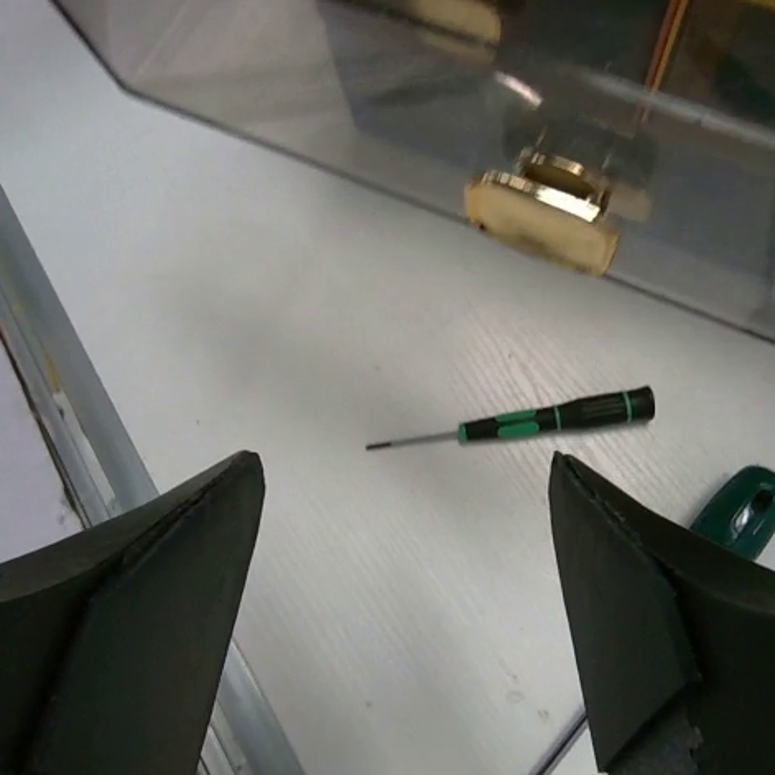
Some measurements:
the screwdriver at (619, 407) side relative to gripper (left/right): right
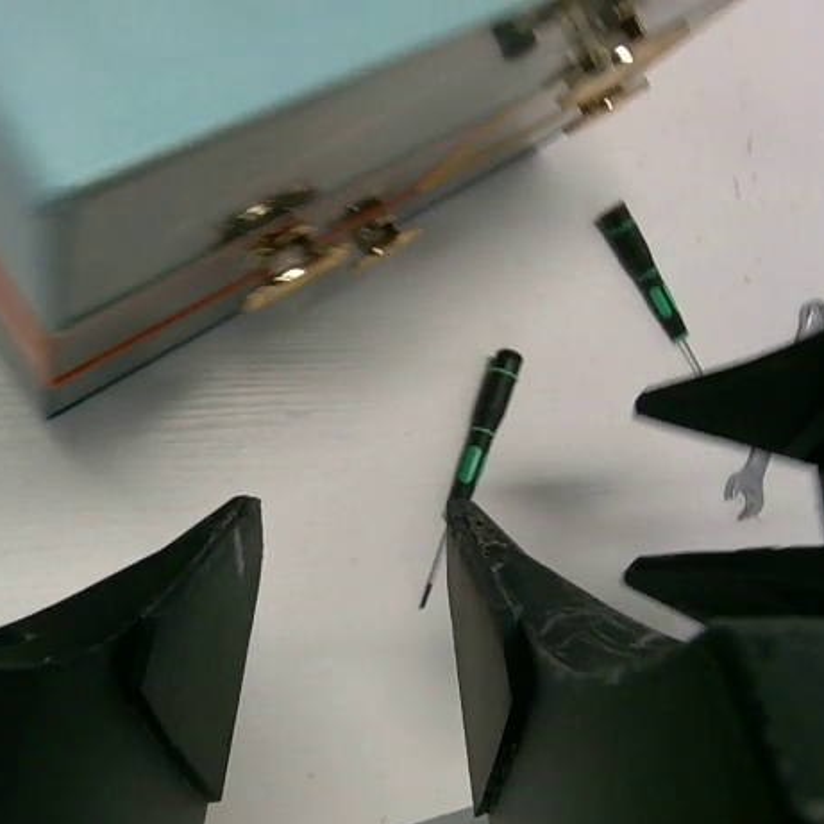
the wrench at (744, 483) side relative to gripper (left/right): right
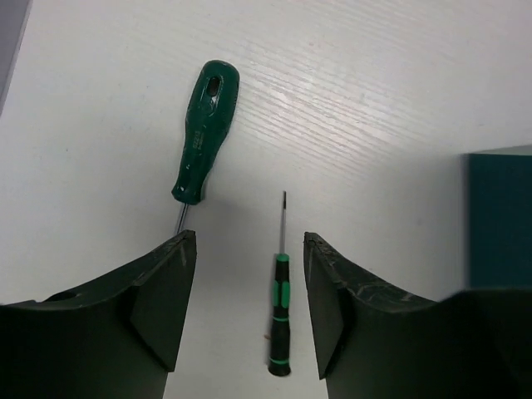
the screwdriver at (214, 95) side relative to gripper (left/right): left
